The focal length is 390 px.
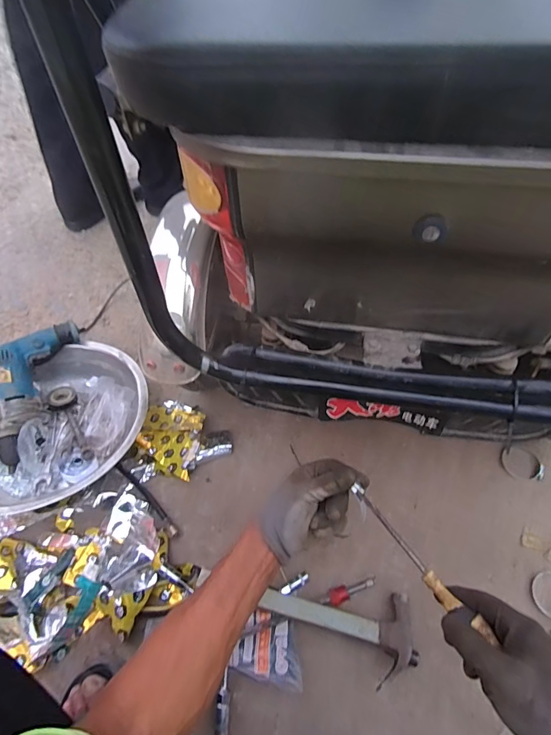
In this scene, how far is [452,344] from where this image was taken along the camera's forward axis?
0.529m

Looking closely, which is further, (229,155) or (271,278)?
(271,278)

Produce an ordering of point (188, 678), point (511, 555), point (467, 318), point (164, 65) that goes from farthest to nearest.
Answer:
point (511, 555)
point (467, 318)
point (188, 678)
point (164, 65)

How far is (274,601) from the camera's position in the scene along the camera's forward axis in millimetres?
618

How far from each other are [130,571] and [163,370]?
13.03 inches

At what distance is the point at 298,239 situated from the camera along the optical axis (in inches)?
16.95

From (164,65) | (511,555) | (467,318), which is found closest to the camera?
(164,65)

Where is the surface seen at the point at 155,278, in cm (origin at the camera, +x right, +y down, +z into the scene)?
(-12.2, -9.1, 39.9)

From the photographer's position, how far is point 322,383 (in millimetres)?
497

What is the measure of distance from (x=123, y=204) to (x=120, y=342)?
0.678 meters

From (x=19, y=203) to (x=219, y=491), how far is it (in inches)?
48.10

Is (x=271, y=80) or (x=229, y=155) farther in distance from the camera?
(x=229, y=155)

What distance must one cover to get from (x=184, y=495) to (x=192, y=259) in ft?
1.431

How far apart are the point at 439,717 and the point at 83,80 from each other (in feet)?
2.755

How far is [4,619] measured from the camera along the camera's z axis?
0.626 metres

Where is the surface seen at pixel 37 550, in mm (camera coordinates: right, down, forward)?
(-417, 320, 689)

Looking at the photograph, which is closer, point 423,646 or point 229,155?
point 229,155

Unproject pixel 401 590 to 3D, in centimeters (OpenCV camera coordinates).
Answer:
(20.3, 35.9, 63.3)

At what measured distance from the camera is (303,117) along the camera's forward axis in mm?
323

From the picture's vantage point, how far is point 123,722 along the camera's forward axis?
356mm

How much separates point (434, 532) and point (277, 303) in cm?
50.1

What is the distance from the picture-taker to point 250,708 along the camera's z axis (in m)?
0.569

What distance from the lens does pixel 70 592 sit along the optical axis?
665 mm
